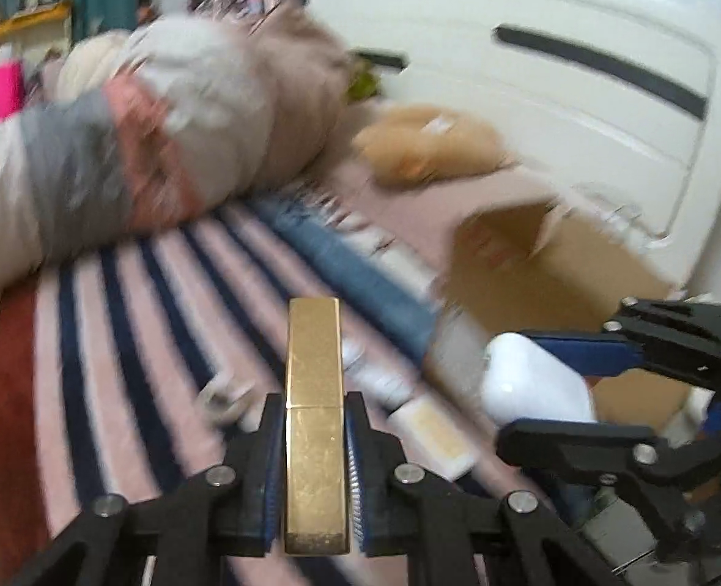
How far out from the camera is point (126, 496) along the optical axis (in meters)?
0.220

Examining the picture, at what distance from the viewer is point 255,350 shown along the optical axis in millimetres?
375

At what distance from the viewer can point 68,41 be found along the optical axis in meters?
1.461

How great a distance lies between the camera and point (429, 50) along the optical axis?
873mm

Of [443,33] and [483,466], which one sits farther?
[443,33]

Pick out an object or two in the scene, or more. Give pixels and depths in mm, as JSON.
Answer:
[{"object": "white headboard", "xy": [560, 76], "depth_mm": 637}, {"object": "striped bedspread", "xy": [10, 394], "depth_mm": 255}, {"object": "plush toy", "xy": [432, 143], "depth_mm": 579}, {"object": "flat pale card", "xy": [438, 433], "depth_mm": 317}, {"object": "cardboard box", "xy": [548, 265], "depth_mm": 367}, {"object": "rolled quilt", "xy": [71, 180], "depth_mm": 386}]

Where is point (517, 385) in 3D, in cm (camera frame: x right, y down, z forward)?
(5.1, 2.9, 11.0)

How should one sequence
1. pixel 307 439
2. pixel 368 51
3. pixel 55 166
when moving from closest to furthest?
1. pixel 307 439
2. pixel 55 166
3. pixel 368 51

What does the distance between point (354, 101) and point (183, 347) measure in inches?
30.21

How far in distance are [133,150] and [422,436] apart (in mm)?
529

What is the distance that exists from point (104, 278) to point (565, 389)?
542mm

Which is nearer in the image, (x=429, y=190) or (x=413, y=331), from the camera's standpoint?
(x=413, y=331)

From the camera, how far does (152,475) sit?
24.2 centimetres

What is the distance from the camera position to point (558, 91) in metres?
0.655

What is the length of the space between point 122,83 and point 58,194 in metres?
0.224

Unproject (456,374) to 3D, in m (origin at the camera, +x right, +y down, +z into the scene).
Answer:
(0.091, 0.074, 0.337)

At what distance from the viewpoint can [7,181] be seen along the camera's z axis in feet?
1.025

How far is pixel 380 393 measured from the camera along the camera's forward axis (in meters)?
0.338
